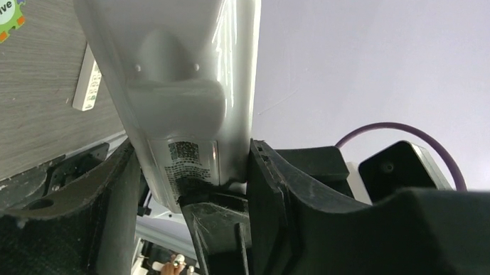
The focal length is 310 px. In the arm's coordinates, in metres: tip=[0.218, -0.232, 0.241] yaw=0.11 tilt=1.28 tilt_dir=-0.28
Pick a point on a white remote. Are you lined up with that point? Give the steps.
White remote: at (89, 77)
Where the gripper would land if lowered vertically: left of the picture
Offset right in the picture ≈ 0.100 m
Offset up in the picture ≈ -0.281 m
Picture right, in the arm's axes = (cos(yaw), sin(yaw)) = (cos(0.11), sin(0.11)) = (0.994, 0.110)
Picture up, in the arm's axes = (-sin(yaw), cos(yaw)) = (-0.110, 0.994)
Move = offset right × picture right + offset up × picture up = 0.100 × (0.994, 0.110) + (-0.281) × (-0.110, 0.994) = (0.130, -0.268) m
Goal = tip + move = (0.218, -0.232) + (0.130, -0.268) = (0.348, -0.500) m
Length of the move = √(0.130² + (-0.268)²) = 0.298 m
Lined up (within 0.02 m)? 0.298 ≥ 0.02, so no
